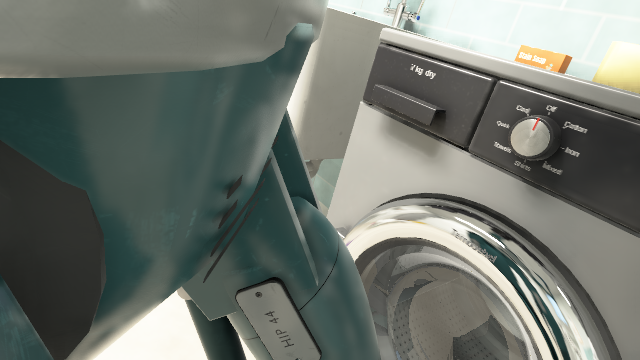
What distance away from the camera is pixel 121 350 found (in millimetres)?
915

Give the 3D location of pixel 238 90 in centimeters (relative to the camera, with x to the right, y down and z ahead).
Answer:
(-2.1, -2.3, 9.5)

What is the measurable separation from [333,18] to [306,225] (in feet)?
1.938

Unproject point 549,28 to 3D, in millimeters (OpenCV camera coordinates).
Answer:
(576, -380, 946)

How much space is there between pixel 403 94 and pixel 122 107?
1.711 feet

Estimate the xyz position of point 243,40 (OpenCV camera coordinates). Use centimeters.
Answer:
(-1.5, -2.7, 7.3)

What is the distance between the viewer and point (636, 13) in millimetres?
816

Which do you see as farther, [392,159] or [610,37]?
[610,37]

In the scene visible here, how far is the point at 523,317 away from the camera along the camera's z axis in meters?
0.427

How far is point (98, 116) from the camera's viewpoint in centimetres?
8.1

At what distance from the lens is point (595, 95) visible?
394mm

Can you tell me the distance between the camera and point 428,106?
519 millimetres

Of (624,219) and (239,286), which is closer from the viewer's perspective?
(239,286)

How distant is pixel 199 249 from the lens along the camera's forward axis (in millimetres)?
121

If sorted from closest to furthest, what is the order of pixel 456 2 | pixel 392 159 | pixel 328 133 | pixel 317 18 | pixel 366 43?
pixel 317 18 < pixel 392 159 < pixel 366 43 < pixel 328 133 < pixel 456 2

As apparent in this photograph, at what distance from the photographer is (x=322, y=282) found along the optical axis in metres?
0.268

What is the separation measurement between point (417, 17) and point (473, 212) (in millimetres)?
888

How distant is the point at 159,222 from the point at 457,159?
483mm

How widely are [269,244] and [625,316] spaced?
388 millimetres

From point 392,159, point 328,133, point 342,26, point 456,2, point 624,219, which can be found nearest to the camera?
point 624,219

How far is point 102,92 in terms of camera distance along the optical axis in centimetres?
7.9

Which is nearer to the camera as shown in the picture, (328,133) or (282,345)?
(282,345)

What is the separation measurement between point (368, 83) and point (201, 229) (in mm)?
561
